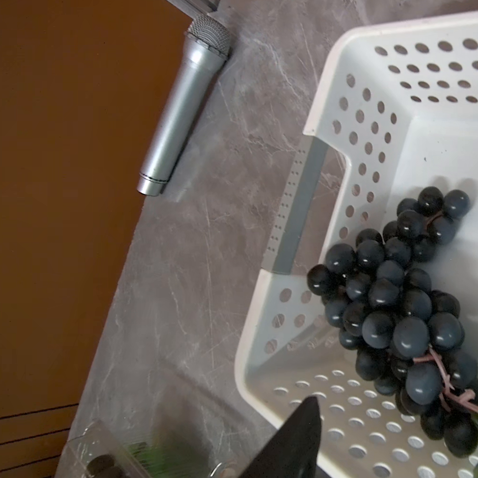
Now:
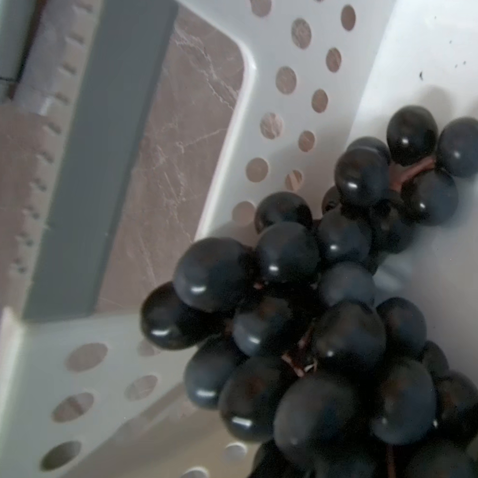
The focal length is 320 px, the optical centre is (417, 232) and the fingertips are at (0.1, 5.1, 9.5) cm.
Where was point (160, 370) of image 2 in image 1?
[307, 312]
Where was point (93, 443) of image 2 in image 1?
[281, 344]
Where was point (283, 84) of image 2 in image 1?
[361, 171]
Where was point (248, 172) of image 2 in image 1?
[346, 212]
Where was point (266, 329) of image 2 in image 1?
[362, 286]
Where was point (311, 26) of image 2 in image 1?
[372, 144]
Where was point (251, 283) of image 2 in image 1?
[353, 267]
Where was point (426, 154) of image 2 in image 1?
[438, 209]
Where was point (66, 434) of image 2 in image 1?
[274, 335]
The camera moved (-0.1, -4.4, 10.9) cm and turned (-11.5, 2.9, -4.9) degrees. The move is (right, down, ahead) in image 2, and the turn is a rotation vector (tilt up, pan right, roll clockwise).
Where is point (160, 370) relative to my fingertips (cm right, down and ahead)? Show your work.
In image 1: (307, 312)
Lens distortion: small
Without the rotation = (307, 312) rotated by (11.5, -2.9, 4.9) degrees = (288, 237)
Parallax in y = 237 − 370 = -133 px
Pixels from centre = 237 − 232 = 5 px
Depth = (focal length × move down − pixels from centre × move ahead) ÷ parallax = (320 × (-4.4) − 5 × 10.9) ÷ (-133) = (-1408 − 54.5) ÷ (-133) = -1462.5 ÷ (-133) = 11.0 cm
Right of the camera ≈ -8.8 cm
Down from the camera ≈ 4.5 cm
Offset = (right, down, depth) − fingertips = (-8.8, 4.5, 11.0) − (0.1, 5.1, 9.5) = (-8.9, -0.6, 1.5) cm
Between the fingers? no
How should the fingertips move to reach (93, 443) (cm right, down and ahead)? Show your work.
In image 1: (281, 344)
Lens distortion: small
Without the rotation = (281, 344) rotated by (11.5, -2.9, 4.9) degrees = (262, 265)
Parallax in y = 265 − 443 = -178 px
Pixels from centre = 265 − 232 = 33 px
Depth = (focal length × move down − pixels from centre × move ahead) ÷ parallax = (320 × (-4.4) − 33 × 10.9) ÷ (-178) = (-1408 − 359.7) ÷ (-178) = -1767.7 ÷ (-178) = 9.9 cm
Right of the camera ≈ -10.1 cm
Down from the camera ≈ 6.1 cm
Offset = (right, down, depth) − fingertips = (-10.1, 6.1, 9.9) − (0.1, 5.1, 9.5) = (-10.2, 1.0, 0.4) cm
Between the fingers? no
